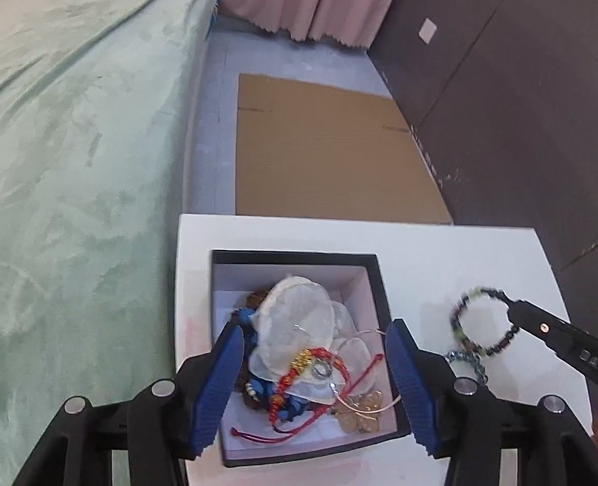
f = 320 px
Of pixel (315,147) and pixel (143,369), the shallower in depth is pixel (143,369).
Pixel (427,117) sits 108.9 centimetres from the camera.
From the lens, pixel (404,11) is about 113.0 centimetres away.
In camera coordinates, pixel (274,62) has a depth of 123.4 centimetres.
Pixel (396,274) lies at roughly 27.4 centimetres from the camera.
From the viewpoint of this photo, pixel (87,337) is 18.2 centimetres away.
